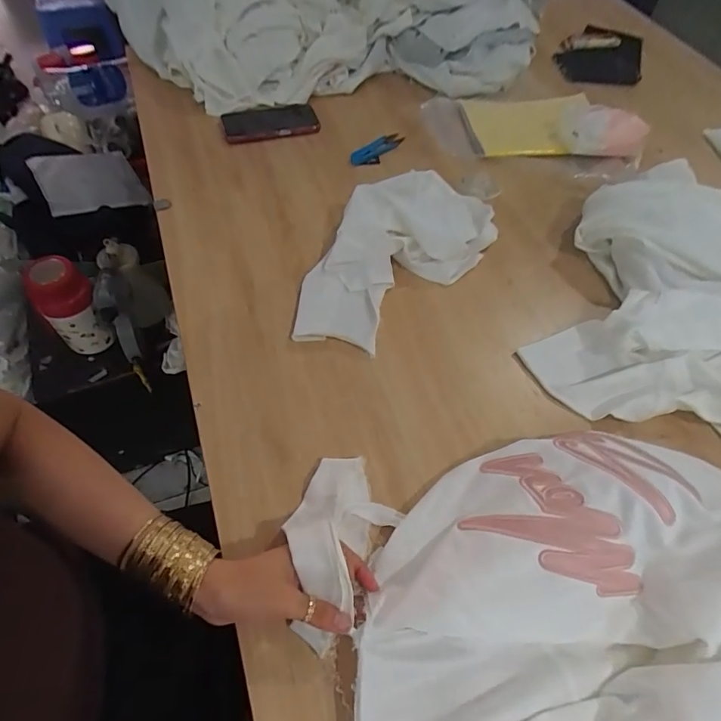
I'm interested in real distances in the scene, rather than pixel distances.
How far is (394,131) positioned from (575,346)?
483mm

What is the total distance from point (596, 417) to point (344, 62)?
73.6cm

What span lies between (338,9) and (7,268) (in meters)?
1.093

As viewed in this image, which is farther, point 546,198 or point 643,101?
point 643,101

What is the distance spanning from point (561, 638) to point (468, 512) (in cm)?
12.2

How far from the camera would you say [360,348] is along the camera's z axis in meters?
0.541

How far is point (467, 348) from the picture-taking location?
56.5 centimetres

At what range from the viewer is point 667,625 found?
354mm

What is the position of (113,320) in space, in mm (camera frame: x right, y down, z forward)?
(-459, -75, 822)

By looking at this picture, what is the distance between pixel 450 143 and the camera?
2.351 feet

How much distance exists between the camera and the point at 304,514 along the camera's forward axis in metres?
0.433

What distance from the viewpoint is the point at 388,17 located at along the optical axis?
2.625 ft

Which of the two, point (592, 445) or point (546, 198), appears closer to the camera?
point (592, 445)

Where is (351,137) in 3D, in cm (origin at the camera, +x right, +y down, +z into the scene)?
(-1.5, -39.0, 77.3)

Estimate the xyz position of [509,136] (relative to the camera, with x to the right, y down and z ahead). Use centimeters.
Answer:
(27.7, -41.7, 82.1)

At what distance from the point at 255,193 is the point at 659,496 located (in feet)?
2.267

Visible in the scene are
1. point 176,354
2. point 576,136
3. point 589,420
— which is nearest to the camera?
point 589,420

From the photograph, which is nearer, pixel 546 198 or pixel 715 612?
pixel 715 612

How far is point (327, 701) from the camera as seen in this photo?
0.360 meters

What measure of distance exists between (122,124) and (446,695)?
1.269m

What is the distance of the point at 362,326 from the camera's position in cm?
55.2

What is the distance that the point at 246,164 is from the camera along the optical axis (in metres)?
0.781

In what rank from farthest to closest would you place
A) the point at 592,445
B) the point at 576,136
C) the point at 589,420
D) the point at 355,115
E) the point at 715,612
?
the point at 355,115 → the point at 576,136 → the point at 589,420 → the point at 592,445 → the point at 715,612
